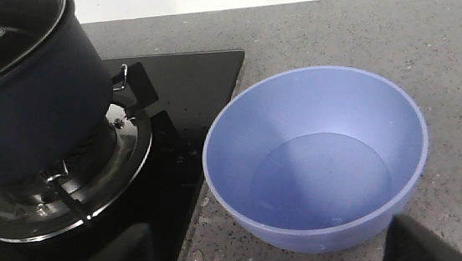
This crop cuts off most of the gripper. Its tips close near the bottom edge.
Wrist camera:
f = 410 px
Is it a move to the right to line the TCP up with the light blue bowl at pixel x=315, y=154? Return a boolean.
true

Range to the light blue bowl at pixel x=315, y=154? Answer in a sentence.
In camera coordinates, the light blue bowl at pixel x=315, y=154 has a depth of 0.335 meters.

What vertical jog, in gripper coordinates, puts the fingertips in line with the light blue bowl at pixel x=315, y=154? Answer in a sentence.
The up/down offset of the light blue bowl at pixel x=315, y=154 from the tool axis, in the gripper frame, is 0.060 meters down.

